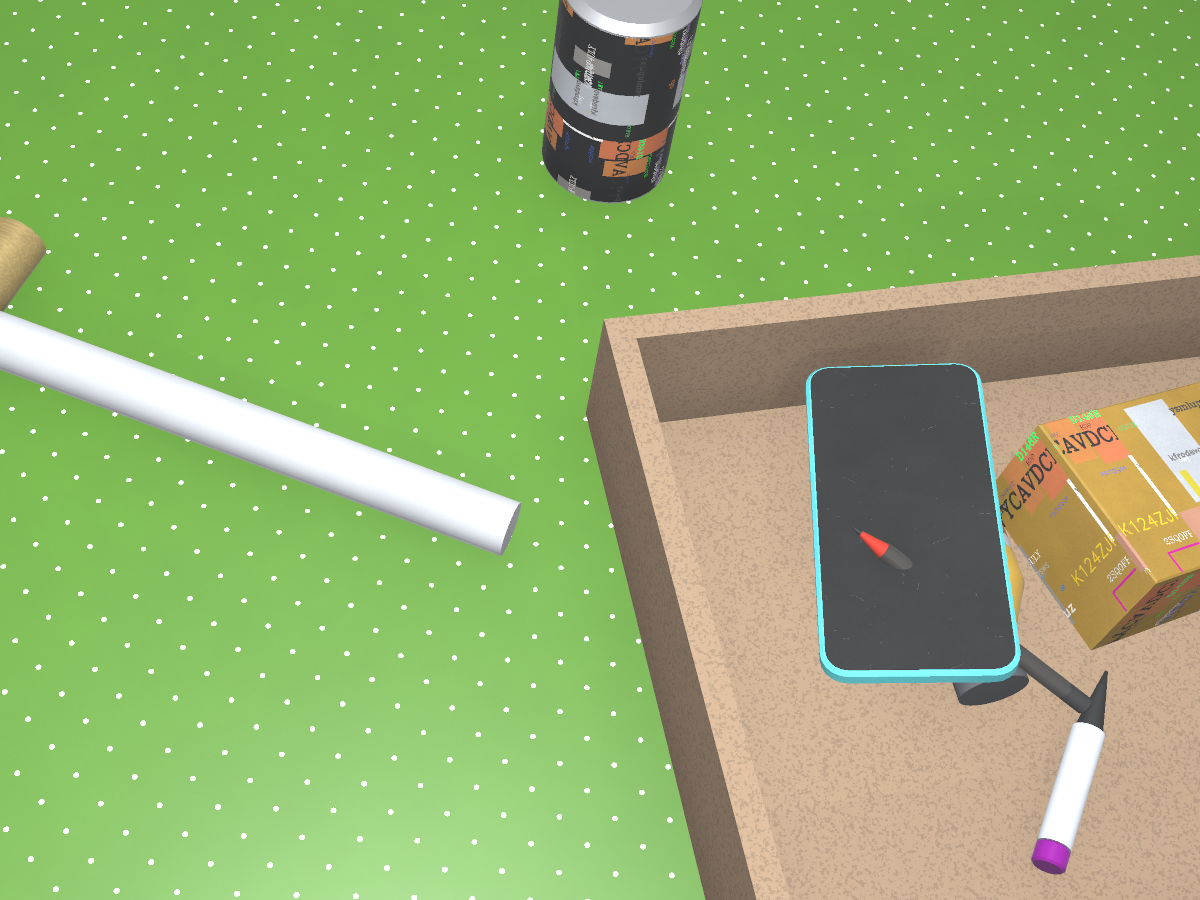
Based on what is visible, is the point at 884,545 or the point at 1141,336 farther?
the point at 1141,336

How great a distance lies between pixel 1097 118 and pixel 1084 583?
35.9 centimetres

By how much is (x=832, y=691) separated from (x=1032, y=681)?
0.298ft

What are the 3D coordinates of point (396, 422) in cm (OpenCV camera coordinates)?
(-9.4, -1.3, 70.9)

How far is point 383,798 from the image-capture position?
61.6 cm

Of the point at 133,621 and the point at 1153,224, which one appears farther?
the point at 1153,224

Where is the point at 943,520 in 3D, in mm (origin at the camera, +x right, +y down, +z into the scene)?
(140, 29, 623)

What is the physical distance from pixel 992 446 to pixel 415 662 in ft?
0.97

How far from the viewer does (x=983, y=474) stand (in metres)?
0.64

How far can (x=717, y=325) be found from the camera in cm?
66.5

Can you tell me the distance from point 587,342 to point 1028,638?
9.74 inches

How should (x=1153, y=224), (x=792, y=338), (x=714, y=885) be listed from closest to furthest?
1. (x=714, y=885)
2. (x=792, y=338)
3. (x=1153, y=224)

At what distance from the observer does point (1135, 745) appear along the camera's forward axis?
662 millimetres

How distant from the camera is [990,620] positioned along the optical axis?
0.59m

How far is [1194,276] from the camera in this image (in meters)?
0.71

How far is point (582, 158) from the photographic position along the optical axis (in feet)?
2.51

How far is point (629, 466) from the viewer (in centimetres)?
64.7
